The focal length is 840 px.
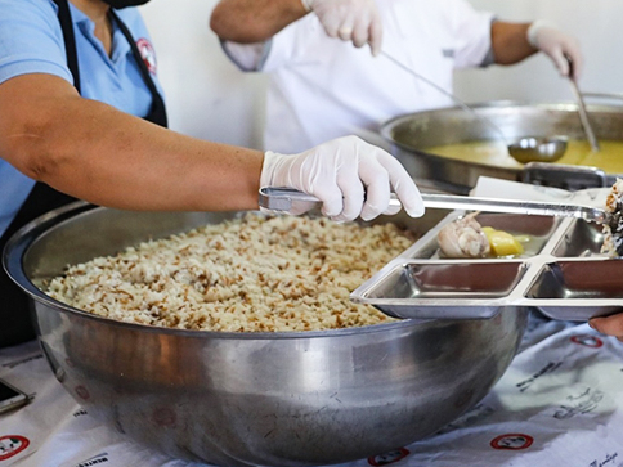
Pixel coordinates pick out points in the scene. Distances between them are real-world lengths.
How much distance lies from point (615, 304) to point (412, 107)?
1747mm

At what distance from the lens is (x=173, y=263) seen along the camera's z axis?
1249 millimetres

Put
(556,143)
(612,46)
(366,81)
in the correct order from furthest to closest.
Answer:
(612,46)
(366,81)
(556,143)

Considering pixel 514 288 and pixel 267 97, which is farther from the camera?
pixel 267 97

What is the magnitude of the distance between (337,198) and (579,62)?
1683 millimetres

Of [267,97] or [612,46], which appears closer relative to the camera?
[267,97]

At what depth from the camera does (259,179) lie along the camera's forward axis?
1015mm

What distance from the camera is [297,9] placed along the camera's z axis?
194 centimetres

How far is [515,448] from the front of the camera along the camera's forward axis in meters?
1.06

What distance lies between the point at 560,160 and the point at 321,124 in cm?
73

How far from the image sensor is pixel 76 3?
5.16 ft

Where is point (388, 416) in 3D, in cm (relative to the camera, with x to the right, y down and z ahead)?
(8, 20, 93)

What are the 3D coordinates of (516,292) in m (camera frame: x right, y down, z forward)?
(0.21, 0.06, 0.87)

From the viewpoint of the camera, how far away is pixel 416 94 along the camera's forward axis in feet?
8.31

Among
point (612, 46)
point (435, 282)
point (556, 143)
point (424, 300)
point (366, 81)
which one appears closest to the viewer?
point (424, 300)

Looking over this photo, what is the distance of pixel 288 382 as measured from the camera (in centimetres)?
89

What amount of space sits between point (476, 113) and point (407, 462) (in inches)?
51.7

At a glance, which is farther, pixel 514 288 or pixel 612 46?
pixel 612 46

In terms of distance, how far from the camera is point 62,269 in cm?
129

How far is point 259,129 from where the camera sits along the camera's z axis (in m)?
2.88

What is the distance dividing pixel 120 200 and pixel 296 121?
146cm

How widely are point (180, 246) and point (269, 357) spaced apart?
523mm

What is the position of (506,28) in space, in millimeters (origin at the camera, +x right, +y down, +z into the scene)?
(634, -665, 2678)
